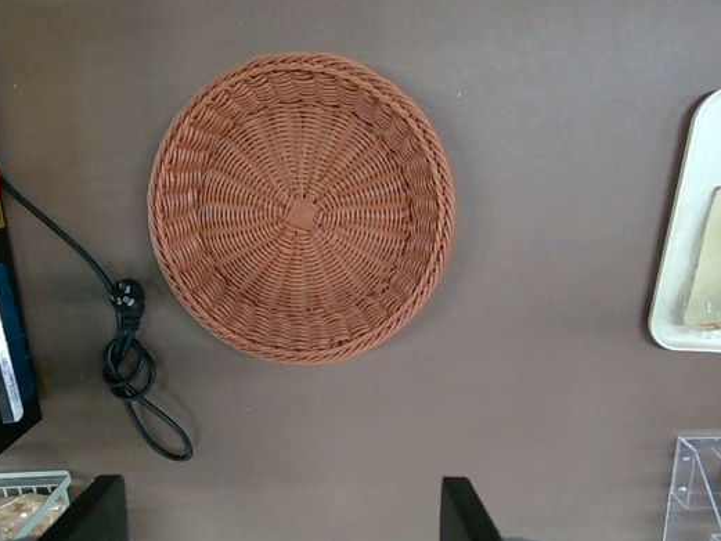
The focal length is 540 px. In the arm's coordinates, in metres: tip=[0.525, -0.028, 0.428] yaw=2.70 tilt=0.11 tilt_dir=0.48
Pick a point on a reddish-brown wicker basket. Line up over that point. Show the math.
Reddish-brown wicker basket: at (300, 188)
Where the gripper would land: (339, 264)
Error right in the picture ≈ -0.038 m
Error up in the picture ≈ 0.078 m
Picture right, in the arm's axes = (cos(yaw), sin(yaw)) = (cos(2.70), sin(2.70)) = (-0.904, 0.427)
Picture up, in the arm's axes = (-sin(yaw), cos(yaw)) = (-0.427, -0.904)
Move = error right · picture right + error up · picture up = -0.038 · (-0.904, 0.427) + 0.078 · (-0.427, -0.904) = (0.001, -0.087) m
Goal = tip + move = (0.525, -0.028) + (0.001, -0.087) = (0.526, -0.115) m
Length of the move = √(0.001² + (-0.087)²) = 0.087 m
Lined up before the move (within 0.02 m)? 0.087 ≥ 0.02, so no
